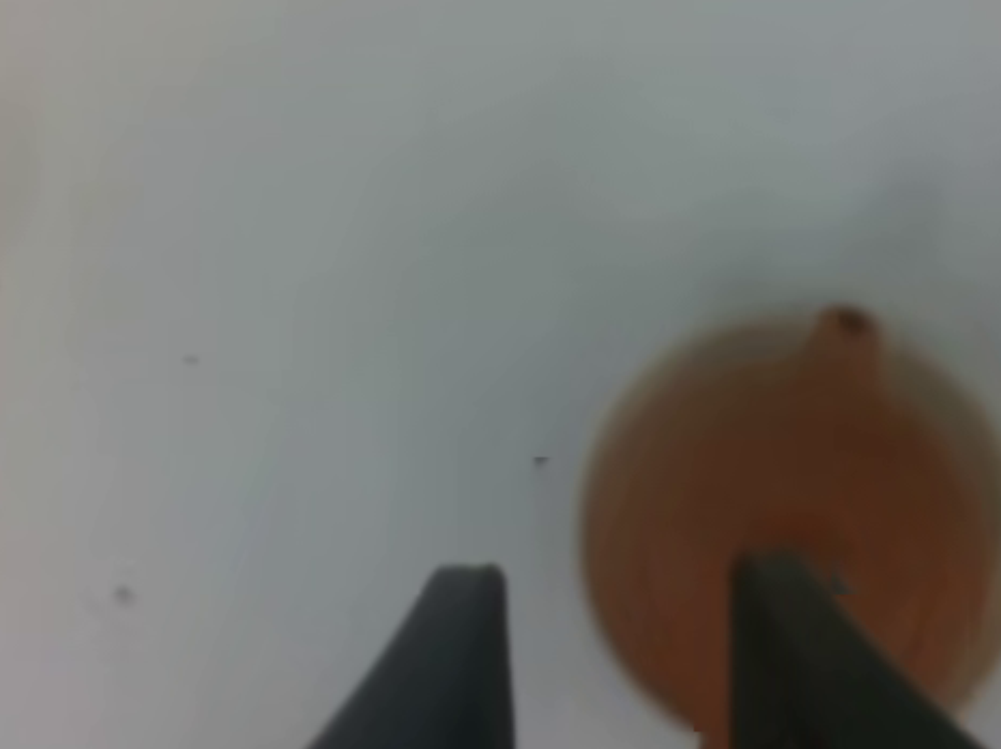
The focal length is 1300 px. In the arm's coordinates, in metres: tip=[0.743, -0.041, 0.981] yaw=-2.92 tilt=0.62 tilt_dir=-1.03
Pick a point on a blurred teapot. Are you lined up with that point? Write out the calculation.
Blurred teapot: pixel (817, 490)
Going straight down, the gripper lands at: (716, 564)
Error right in the image: about 0.023 m
Error up in the image: about 0.017 m
Image right, in the arm's axes = (cos(yaw), sin(yaw)) = (cos(-2.92), sin(-2.92)) = (-0.976, -0.220)
Image up, in the arm's axes = (-sin(yaw), cos(yaw)) = (0.220, -0.976)
Move = error right * image right + error up * image up = 0.023 * (-0.976, -0.220) + 0.017 * (0.220, -0.976) = (-0.019, -0.022) m
New position = tip + move = (0.743, -0.041) + (-0.019, -0.022) = (0.724, -0.063) m
Distance to move = sqrt((-0.019)^2 + (-0.022)^2) = 0.029 m
Lined up (within 0.02 m)? 0.029 >= 0.02, so no
